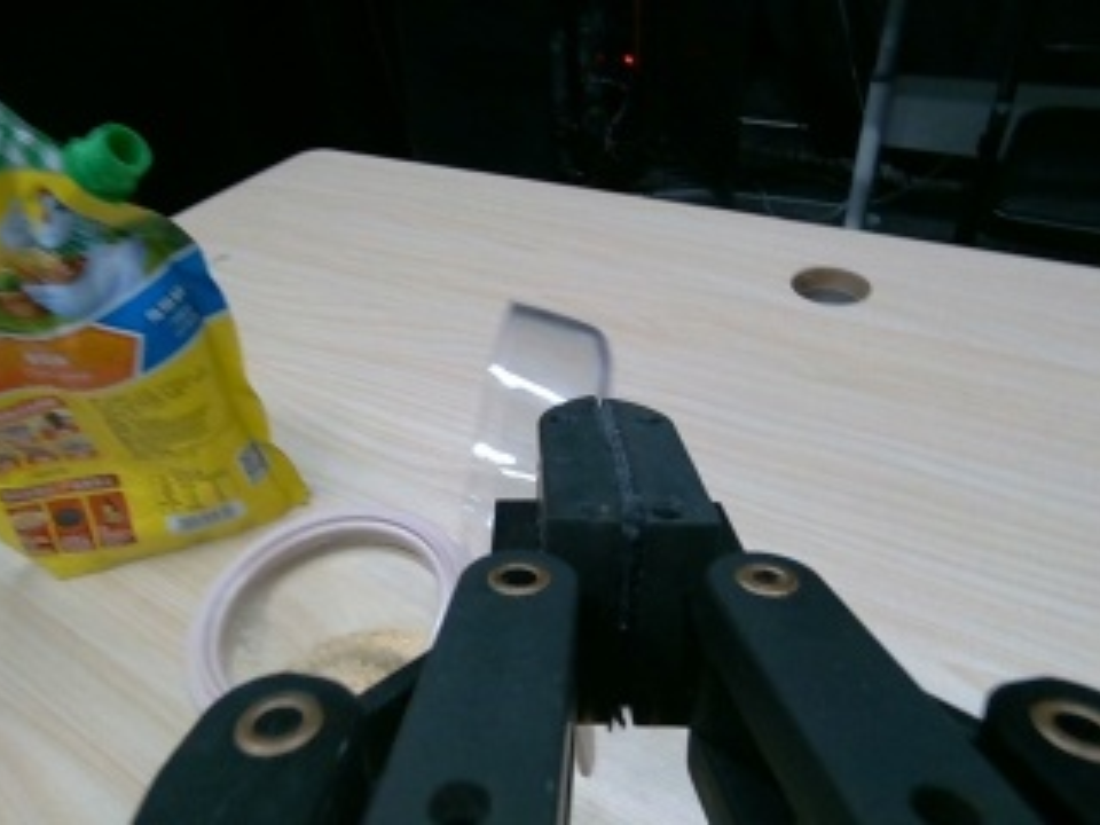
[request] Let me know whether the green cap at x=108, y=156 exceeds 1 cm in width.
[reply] Yep.
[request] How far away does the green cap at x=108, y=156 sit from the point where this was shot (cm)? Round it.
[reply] Approximately 24 cm.
